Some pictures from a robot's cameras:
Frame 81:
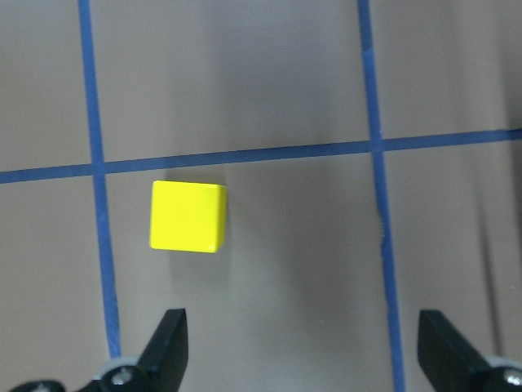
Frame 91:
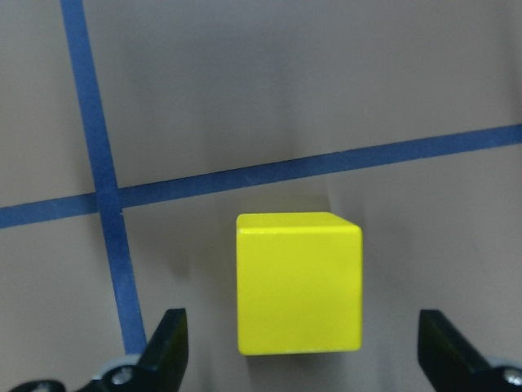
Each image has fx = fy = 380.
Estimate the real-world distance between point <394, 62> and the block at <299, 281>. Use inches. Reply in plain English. Around 4.8 inches, point to point.
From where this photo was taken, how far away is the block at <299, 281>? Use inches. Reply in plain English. Looks like 5.7 inches.
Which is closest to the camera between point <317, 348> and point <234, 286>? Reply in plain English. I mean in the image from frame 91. Point <317, 348> sits closer.
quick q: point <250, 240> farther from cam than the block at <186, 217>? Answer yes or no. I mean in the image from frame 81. Yes.
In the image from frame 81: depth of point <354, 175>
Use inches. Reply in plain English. The depth is 12.5 inches.
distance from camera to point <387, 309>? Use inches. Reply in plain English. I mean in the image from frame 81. About 12.5 inches from the camera.
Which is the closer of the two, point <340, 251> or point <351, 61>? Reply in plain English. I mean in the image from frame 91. The closer one is point <340, 251>.
